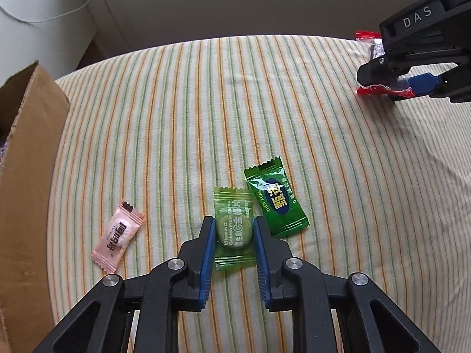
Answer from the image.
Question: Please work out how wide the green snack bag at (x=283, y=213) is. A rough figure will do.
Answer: 21 millimetres

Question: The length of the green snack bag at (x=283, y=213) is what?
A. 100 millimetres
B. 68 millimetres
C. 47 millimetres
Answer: C

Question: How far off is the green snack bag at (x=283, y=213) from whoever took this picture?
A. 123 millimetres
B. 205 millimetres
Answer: A

